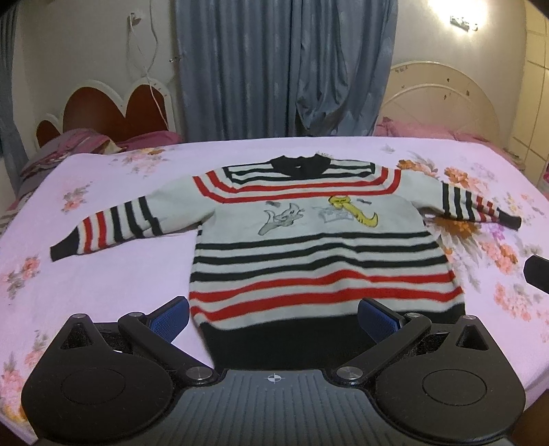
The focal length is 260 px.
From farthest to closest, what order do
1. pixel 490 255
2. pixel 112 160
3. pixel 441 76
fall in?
pixel 441 76 → pixel 112 160 → pixel 490 255

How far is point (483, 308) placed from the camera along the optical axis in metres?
0.296

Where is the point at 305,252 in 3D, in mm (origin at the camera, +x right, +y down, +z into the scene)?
(47, 23, 397)

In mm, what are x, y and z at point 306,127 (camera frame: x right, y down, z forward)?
(213, -757, 1646)

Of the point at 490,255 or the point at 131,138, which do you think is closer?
the point at 490,255

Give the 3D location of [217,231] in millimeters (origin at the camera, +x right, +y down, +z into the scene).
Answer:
(-101, -11, 441)

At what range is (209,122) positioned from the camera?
1628mm

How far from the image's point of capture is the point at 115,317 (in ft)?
1.062

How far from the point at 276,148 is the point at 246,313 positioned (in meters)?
0.541

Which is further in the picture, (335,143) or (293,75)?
(293,75)

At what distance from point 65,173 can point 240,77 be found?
4.155 feet

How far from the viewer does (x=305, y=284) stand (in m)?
0.340

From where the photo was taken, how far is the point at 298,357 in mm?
269

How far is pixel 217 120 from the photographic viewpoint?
64.07 inches

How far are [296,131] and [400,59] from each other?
1.000 meters

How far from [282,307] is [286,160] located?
436 mm

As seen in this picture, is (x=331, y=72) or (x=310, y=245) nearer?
(x=310, y=245)

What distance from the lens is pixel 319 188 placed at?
547 mm

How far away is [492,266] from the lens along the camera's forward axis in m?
0.357

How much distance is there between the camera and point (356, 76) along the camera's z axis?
4.580ft

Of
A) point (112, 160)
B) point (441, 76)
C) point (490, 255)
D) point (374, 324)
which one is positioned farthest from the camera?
point (441, 76)

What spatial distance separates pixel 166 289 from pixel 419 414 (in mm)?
373

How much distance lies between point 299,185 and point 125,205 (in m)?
0.395
